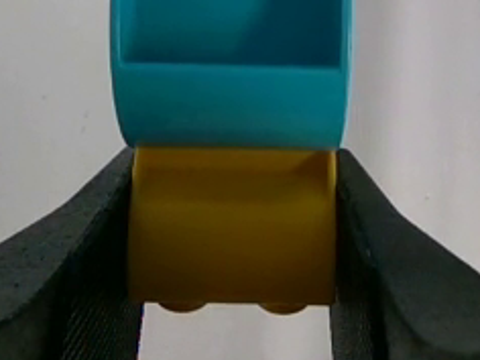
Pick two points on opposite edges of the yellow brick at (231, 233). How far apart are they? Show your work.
Physical size ≈ 2.2 cm
Edges: (231, 301), (233, 148)
Apparent size = √((233 − 231)² + (301 − 148)²) = 153 px
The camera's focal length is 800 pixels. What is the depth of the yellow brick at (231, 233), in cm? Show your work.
Distance = focal length × physical size / apparent size = 800 × 2.2 / 153 = 11.5 cm
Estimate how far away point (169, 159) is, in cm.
11.6
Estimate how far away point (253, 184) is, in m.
0.115
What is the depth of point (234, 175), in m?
0.115
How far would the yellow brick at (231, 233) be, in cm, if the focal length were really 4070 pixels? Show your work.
Distance = focal length × physical size / apparent size = 4070 × 2.2 / 153 = 58.5 cm
